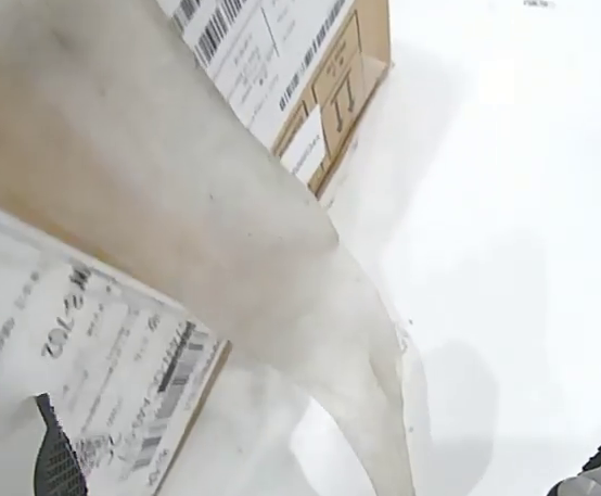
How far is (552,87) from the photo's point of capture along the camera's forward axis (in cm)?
22.9

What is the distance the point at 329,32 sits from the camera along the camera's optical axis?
0.176 metres

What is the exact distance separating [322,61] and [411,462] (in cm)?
14.6

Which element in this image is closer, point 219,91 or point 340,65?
point 219,91

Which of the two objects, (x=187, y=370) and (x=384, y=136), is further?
(x=384, y=136)

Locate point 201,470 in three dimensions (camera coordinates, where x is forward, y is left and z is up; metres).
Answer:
(0.204, 0.044, -0.091)

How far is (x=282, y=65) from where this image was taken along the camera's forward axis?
16.0cm

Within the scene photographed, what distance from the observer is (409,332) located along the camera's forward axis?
0.206 meters

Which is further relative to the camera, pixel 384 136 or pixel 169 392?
pixel 384 136

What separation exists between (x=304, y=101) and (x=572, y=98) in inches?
4.87

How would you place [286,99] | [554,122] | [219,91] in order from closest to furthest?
[219,91] → [286,99] → [554,122]

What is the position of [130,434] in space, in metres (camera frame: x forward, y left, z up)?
(0.168, 0.058, -0.061)

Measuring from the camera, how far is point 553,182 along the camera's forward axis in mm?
214

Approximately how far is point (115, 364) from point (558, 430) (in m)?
0.156

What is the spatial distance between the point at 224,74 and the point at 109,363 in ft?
0.264

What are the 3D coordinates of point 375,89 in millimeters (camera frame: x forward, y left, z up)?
(245, -31, 69)

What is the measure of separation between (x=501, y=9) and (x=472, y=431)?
0.622ft

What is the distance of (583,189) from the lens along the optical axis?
0.690ft

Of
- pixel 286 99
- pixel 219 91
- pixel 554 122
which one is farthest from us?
pixel 554 122

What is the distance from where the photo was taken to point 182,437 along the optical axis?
21.1 centimetres

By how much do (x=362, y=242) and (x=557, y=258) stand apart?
0.263 ft

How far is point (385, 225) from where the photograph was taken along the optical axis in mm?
224

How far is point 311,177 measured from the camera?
0.217 metres
